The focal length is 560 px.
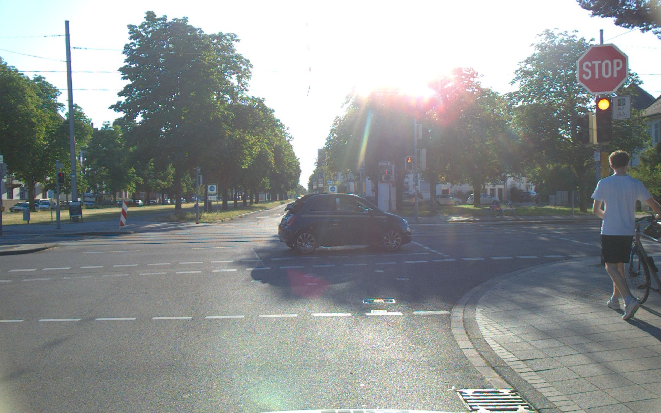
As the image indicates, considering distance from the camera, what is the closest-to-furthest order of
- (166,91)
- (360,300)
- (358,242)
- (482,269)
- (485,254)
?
(360,300) < (482,269) < (485,254) < (358,242) < (166,91)

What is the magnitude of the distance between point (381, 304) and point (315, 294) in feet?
4.18

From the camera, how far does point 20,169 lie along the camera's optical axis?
58.3 m

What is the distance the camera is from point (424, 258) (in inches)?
508

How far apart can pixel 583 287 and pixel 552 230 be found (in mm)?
12521

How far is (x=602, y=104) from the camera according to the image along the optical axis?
112ft

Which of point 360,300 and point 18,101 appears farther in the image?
point 18,101

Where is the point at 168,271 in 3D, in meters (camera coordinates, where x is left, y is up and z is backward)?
(3.45, -1.35, -11.47)

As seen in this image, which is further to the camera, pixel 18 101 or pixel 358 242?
pixel 18 101

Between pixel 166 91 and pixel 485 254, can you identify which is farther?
pixel 166 91

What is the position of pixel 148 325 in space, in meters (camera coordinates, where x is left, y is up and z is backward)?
(2.26, -1.41, -6.70)

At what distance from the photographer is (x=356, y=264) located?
1208 centimetres

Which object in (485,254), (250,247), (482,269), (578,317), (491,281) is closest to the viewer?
(578,317)

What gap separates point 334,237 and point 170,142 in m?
24.1

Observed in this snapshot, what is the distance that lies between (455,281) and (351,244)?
4697mm

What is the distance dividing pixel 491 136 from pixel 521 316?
27.5 m

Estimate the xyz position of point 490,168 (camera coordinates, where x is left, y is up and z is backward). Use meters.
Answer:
(-15.14, 3.21, -54.58)

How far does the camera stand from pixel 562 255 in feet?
43.6

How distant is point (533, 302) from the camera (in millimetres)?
7685

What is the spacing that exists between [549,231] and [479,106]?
19.1 m

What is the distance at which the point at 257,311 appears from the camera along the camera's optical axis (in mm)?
7466

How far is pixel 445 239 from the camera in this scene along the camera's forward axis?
17384 millimetres

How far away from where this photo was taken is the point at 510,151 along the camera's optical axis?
34.9m
